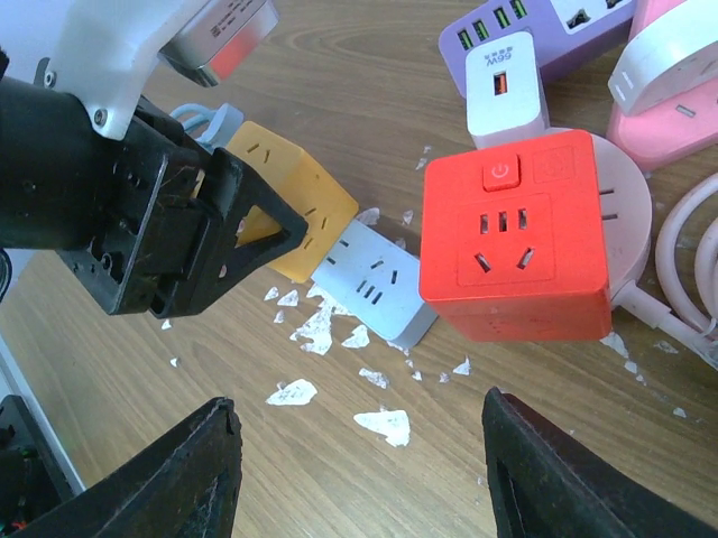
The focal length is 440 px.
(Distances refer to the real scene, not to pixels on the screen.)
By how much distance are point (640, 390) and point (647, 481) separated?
0.04m

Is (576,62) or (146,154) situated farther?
(576,62)

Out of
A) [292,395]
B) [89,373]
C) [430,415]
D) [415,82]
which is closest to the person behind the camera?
[430,415]

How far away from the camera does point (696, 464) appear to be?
167 millimetres

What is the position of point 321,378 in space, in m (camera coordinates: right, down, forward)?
(-0.023, 0.064, 0.262)

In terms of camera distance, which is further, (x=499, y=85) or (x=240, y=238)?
(x=240, y=238)

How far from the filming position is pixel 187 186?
0.15 meters

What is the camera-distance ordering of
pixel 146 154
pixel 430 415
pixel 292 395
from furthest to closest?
pixel 292 395, pixel 430 415, pixel 146 154

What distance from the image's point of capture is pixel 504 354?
0.22 meters

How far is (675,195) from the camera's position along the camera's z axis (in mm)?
204

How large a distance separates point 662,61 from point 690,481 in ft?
0.51

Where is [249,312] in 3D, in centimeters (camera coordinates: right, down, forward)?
(-7.9, 2.9, 31.1)

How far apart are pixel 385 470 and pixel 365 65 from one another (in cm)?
29.4

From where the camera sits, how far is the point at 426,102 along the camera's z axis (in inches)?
11.90

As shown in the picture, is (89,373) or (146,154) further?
(89,373)

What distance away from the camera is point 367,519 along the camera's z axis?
0.22m

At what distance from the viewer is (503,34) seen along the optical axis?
24.1cm

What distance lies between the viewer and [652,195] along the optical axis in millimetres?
209

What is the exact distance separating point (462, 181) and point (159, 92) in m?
0.48

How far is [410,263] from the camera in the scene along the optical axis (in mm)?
230

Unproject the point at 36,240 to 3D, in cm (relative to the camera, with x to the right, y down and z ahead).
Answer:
(-10.8, -1.0, 14.5)

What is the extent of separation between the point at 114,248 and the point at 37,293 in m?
0.42

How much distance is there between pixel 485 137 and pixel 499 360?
0.354 ft
